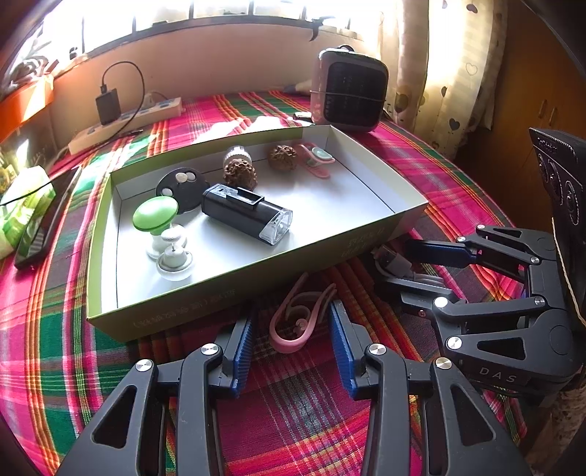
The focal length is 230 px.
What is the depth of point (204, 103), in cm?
38.5
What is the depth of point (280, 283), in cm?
13.3
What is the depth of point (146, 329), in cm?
10.0
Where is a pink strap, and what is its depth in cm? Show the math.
Location: (289, 306)
Edge pixels: (282, 301), (315, 324)
Apparent span = √((315 - 282)² + (324 - 301)²) = 40 px
True span ≈ 2.2 cm
Depth = focal length × true span / apparent span = 230 × 2.2 / 40 = 12.7 cm
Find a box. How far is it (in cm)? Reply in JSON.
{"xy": [344, 214], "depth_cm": 18.8}
